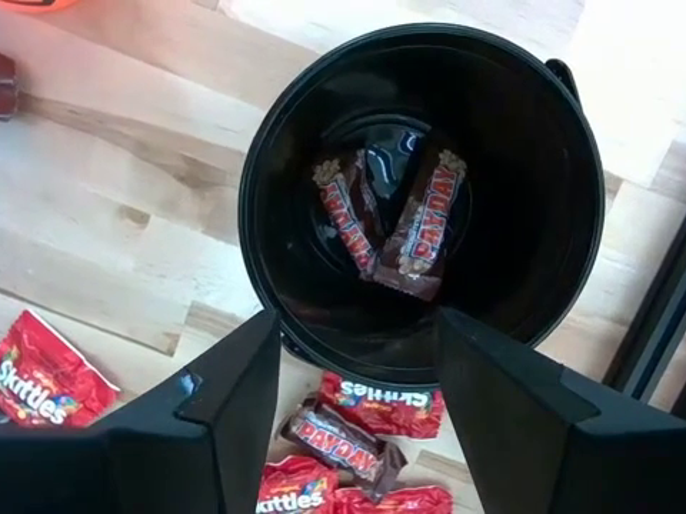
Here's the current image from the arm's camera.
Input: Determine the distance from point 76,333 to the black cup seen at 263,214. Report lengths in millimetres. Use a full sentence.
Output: The 3D distance between point 76,333 and the black cup seen at 263,214 comes to 194 millimetres.
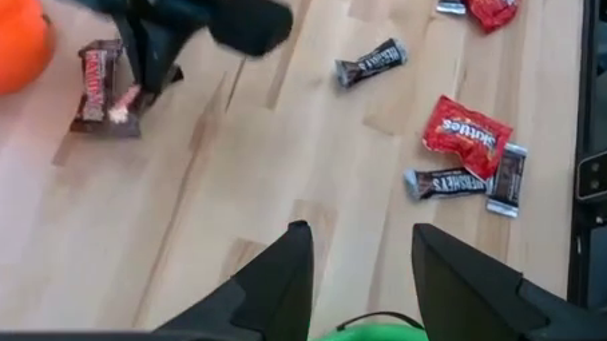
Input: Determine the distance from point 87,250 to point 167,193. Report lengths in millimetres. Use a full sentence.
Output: The 3D distance between point 87,250 and point 167,193 comes to 81 millimetres.
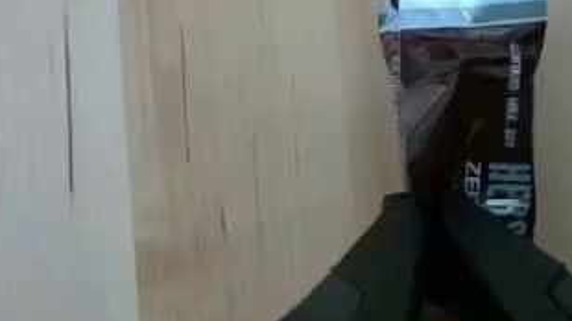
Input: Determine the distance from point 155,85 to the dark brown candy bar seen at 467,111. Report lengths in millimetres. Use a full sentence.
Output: The 3D distance between point 155,85 and the dark brown candy bar seen at 467,111 comes to 60 millimetres.
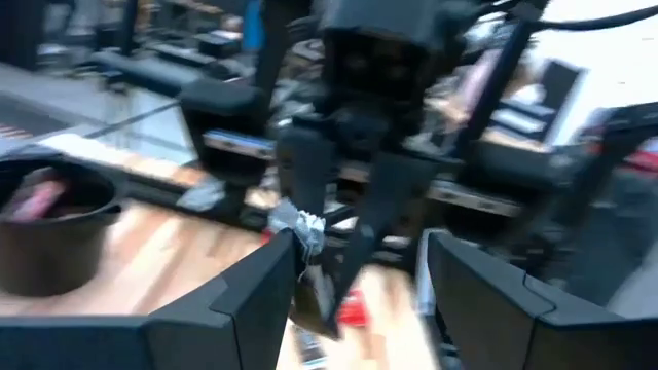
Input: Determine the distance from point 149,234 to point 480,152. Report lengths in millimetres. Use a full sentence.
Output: The 3D distance between point 149,234 and point 480,152 comes to 519 millimetres.
